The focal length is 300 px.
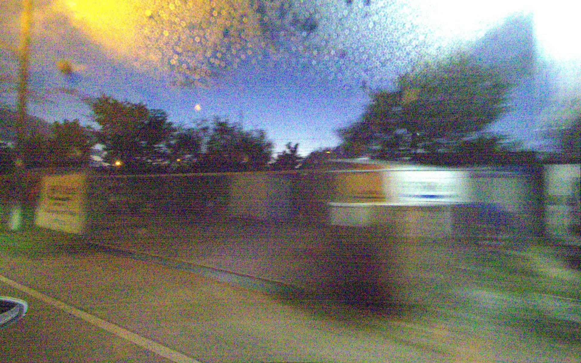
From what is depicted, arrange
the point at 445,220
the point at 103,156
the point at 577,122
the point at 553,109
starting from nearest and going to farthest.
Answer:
the point at 445,220
the point at 577,122
the point at 553,109
the point at 103,156

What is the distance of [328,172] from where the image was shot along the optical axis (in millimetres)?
4176

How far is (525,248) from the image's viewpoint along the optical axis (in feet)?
24.8

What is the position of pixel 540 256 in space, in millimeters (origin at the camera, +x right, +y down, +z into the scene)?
(5882, 1565, 6998)

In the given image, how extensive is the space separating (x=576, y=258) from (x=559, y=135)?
152 inches

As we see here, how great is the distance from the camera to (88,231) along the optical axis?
26.3ft

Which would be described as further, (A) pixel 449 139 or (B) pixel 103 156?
(B) pixel 103 156

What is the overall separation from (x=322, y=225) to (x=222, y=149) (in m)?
19.2

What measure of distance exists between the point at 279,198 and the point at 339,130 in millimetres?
5410

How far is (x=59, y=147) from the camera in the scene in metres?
35.4

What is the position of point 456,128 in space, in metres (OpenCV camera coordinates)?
(7.52, -2.55, 13.51)

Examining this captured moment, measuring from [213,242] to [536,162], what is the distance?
1375cm

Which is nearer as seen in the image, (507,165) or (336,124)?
(507,165)

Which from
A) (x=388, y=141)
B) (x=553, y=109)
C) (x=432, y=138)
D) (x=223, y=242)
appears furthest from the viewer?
(x=388, y=141)

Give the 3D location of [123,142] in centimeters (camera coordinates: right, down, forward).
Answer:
(-1456, -367, 2576)

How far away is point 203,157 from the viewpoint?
2470cm

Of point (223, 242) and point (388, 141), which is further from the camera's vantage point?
point (388, 141)

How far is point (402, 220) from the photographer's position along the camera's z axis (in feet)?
12.1

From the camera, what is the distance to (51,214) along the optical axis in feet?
30.9

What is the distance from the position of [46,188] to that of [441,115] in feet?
56.8

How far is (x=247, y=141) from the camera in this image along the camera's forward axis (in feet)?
69.6

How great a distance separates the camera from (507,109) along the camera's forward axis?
41.3 feet

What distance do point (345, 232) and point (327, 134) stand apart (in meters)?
1.39
